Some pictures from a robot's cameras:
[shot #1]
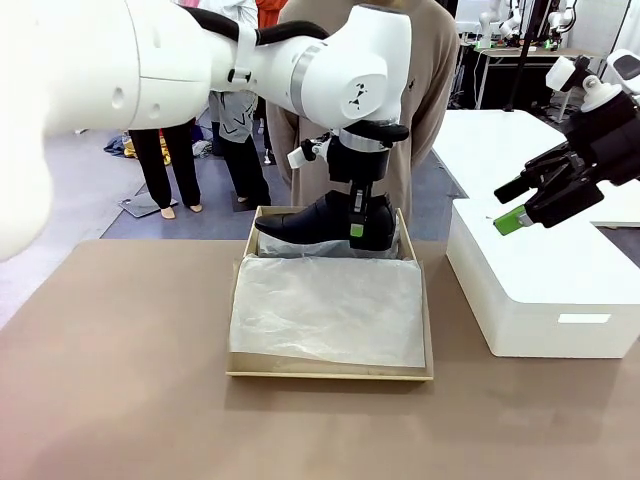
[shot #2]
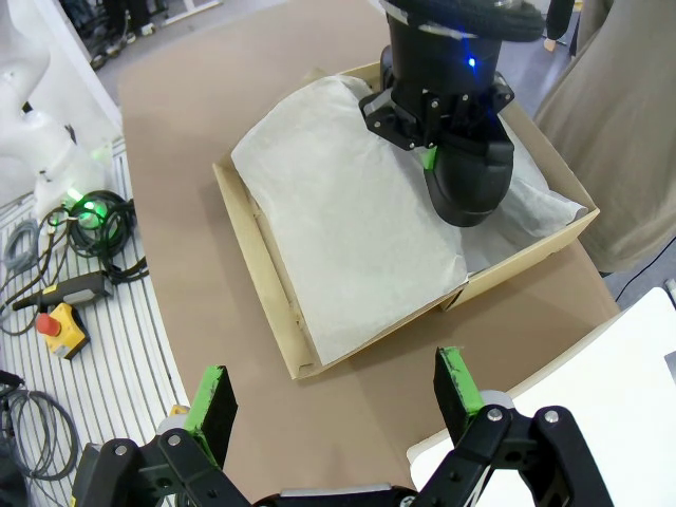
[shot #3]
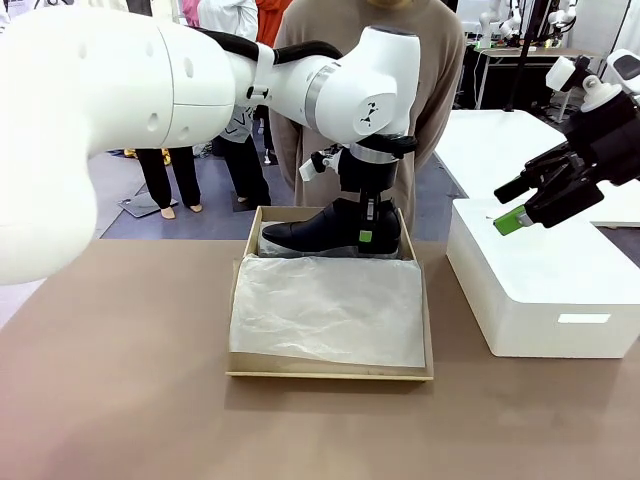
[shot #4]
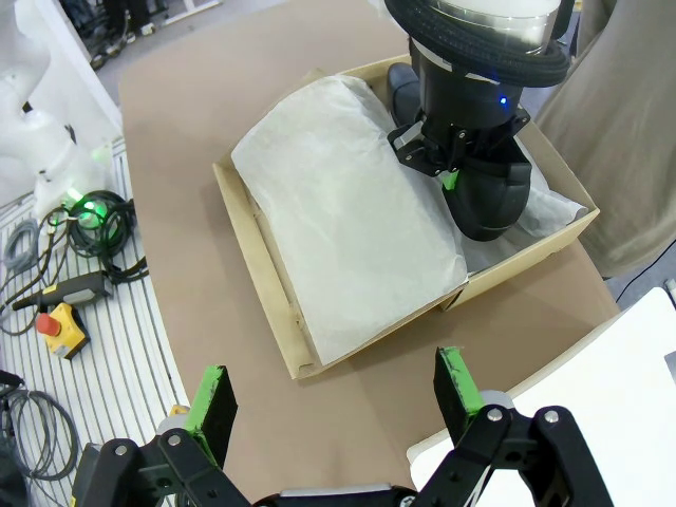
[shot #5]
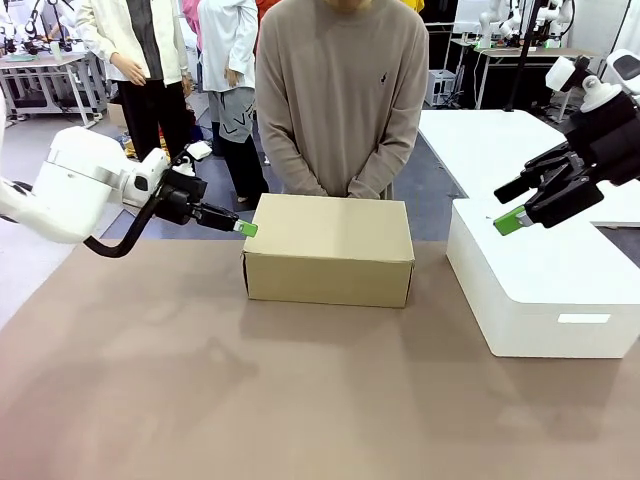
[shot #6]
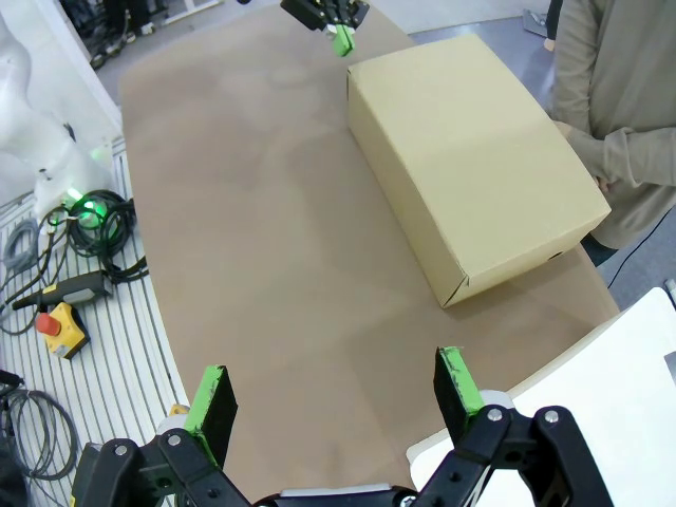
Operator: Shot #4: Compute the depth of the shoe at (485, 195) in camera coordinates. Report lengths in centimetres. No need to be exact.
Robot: 33
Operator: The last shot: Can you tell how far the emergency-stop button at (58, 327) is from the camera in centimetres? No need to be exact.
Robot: 56
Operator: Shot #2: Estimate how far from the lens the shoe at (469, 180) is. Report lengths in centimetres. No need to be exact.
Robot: 31
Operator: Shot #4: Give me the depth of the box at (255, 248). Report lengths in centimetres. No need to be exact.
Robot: 50
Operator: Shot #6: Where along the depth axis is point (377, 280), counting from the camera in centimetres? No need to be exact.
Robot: 50
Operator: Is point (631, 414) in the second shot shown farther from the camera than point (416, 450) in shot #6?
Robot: no
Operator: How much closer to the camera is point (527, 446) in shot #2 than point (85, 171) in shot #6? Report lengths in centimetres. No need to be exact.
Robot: 58
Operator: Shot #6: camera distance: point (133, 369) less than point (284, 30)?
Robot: yes
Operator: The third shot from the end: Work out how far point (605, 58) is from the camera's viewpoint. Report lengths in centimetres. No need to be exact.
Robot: 44
